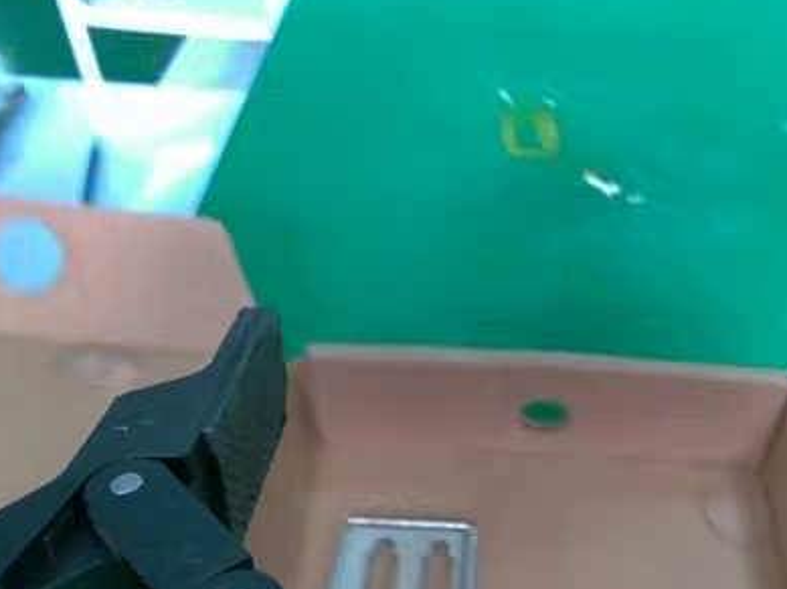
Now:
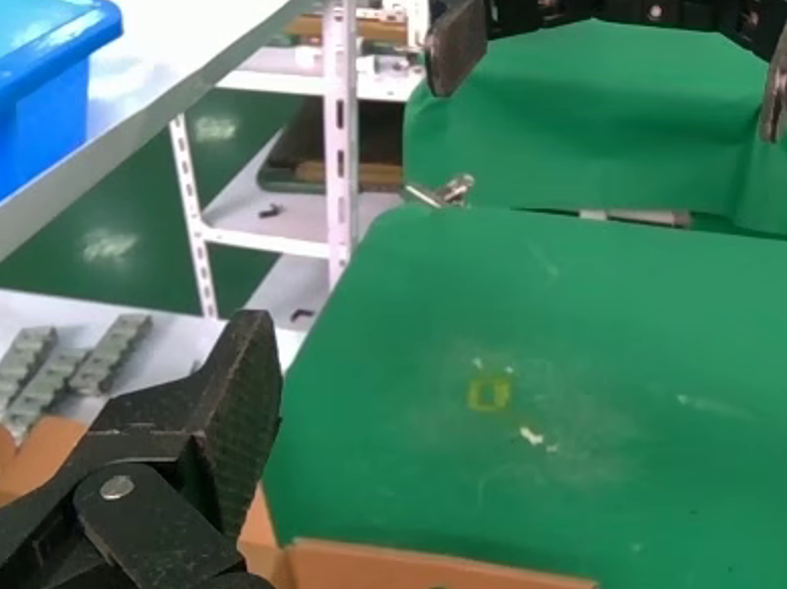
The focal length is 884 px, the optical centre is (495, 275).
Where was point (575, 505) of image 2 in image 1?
[687, 270]
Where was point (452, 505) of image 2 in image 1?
[514, 283]
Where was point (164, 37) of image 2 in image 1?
out of view
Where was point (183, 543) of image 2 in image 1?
on the gripper
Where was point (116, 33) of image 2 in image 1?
out of view
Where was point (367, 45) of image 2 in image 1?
out of view
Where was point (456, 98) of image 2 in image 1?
out of view
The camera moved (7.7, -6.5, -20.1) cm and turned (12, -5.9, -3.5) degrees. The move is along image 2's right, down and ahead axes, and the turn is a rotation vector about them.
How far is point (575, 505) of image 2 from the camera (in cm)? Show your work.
In image 1: (687, 270)
Lens distortion: small
Without the rotation = (687, 270) rotated by (-12, 5.9, 3.5) degrees = (785, 476)
Disparity in x = 785 - 575 = 210 px
Pixels from centre = 785 - 495 = 290 px
Depth = (focal length × move right - pixels from centre × move ahead) / disparity = (884 × 7.7 - 290 × (-20.1)) / 210 = (6806.8 - (-5829)) / 210 = 12635.8 / 210 = 60.2 cm
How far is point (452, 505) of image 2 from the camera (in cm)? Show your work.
In image 1: (514, 283)
Lens distortion: small
Without the rotation = (514, 283) rotated by (-12, 5.9, 3.5) degrees = (601, 476)
Disparity in x = 601 - 452 = 149 px
Pixels from centre = 601 - 495 = 106 px
Depth = (focal length × move right - pixels from centre × move ahead) / disparity = (884 × 7.7 - 106 × (-20.1)) / 149 = (6806.8 - (-2130.6)) / 149 = 8937.4 / 149 = 60.0 cm
